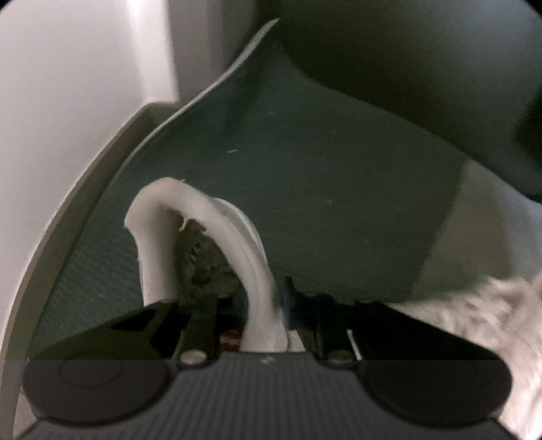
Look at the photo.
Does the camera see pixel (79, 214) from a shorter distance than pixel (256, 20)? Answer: yes
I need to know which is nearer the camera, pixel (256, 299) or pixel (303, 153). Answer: Pixel (256, 299) is closer.
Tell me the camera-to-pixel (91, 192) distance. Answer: About 256 mm.
